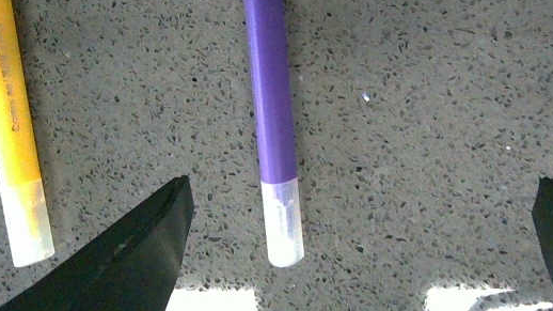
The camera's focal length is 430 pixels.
### Should a stitched panorama frame go on the right or left edge to reveal more space on the yellow marker at (0, 66)'s side of the gripper?
A) right
B) left
B

### A crop window starts centred on the image; to move it farther from the yellow marker at (0, 66), should it slide right or left?
A) right
B) left
A

